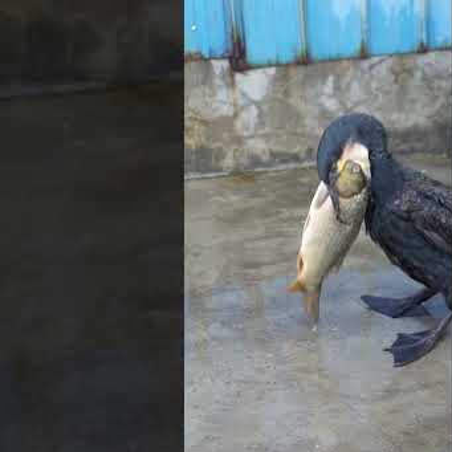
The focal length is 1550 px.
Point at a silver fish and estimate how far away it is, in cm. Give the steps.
Location: (330, 228)
Opposite edges: (305, 309), (362, 147)
Apparent span = √((362 − 305)² + (309 − 147)²) = 172 px
Real span ≈ 35.4 cm
Distance from the camera = focal length × real span / apparent span = 1550 × 35.4 / 172 = 319.0 cm
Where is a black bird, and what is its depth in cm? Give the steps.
Location: (396, 223)
Opposite edges: (357, 114), (439, 337)
Apparent span = √((439 − 357)² + (337 − 114)²) = 238 px
Real span ≈ 48.7 cm
Distance from the camera = focal length × real span / apparent span = 1550 × 48.7 / 238 = 317.2 cm
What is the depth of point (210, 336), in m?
3.372
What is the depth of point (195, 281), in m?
3.695
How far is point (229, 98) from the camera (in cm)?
467.9
